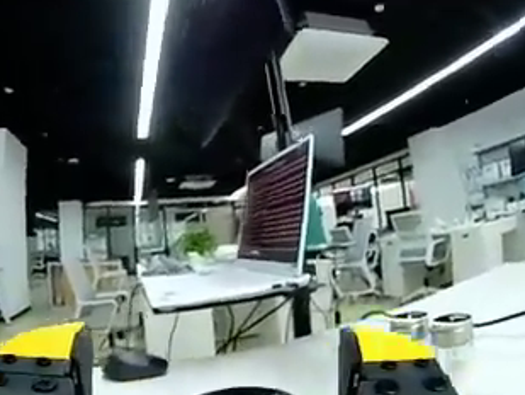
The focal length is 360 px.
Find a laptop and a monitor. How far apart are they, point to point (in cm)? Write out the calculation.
Laptop: pixel (267, 266), depth ≈ 68.6 cm
Monitor: pixel (279, 184), depth ≈ 72.4 cm
Offset across the image ≈ 16.3 cm
Depth offset = 72.4 − 68.6 = 3.8 cm
Straight-line distance = √(offset across the image² + depth offset²) = √(16.3² + 3.8²) = 16.7 cm
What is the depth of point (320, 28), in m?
2.825
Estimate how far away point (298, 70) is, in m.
3.471
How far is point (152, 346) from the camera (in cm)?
185.4
